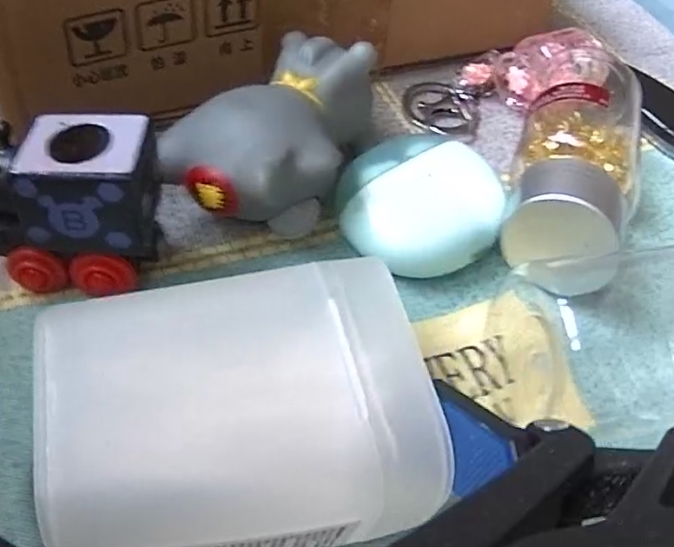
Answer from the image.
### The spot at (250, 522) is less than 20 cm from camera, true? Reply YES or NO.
YES

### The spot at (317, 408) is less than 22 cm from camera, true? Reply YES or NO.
YES

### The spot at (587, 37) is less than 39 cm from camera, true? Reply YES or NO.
YES

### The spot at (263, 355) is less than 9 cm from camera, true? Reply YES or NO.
NO

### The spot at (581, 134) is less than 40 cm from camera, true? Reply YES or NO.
YES

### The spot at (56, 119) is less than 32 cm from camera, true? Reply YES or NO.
YES

